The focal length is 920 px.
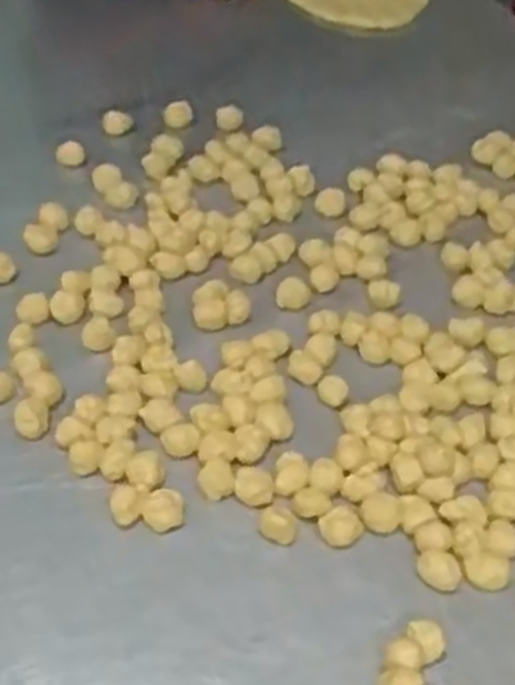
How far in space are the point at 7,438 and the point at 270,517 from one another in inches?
9.35

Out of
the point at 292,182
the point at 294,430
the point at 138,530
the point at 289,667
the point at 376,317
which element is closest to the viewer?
the point at 289,667

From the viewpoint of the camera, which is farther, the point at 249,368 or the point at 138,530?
the point at 249,368

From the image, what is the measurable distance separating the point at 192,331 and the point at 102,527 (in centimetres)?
23.3

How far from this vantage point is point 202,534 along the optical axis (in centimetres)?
74.0

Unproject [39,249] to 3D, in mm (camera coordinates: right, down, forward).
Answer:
(-227, -95, 985)

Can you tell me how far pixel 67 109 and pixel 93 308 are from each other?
382mm

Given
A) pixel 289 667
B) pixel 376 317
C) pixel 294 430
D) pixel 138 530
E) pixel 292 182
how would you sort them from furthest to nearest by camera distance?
1. pixel 292 182
2. pixel 376 317
3. pixel 294 430
4. pixel 138 530
5. pixel 289 667

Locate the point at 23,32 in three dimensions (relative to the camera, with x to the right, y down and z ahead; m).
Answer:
(-0.354, -0.467, 1.474)

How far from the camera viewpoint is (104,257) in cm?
95.6

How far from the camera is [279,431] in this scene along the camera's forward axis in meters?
0.808

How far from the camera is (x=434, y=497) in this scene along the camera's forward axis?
76.6cm

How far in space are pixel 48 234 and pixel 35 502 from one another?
0.347 metres

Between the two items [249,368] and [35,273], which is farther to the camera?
[35,273]

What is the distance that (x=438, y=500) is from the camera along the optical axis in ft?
2.507

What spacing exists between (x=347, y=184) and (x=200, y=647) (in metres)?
0.603

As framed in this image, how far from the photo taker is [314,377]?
86.5 cm

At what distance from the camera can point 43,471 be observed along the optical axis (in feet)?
2.519

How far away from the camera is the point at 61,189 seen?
3.547 ft

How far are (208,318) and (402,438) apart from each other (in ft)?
0.761

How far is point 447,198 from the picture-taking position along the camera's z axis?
3.519ft

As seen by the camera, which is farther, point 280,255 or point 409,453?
point 280,255

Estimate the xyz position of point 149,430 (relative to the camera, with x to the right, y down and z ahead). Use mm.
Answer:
(-95, 78, 811)
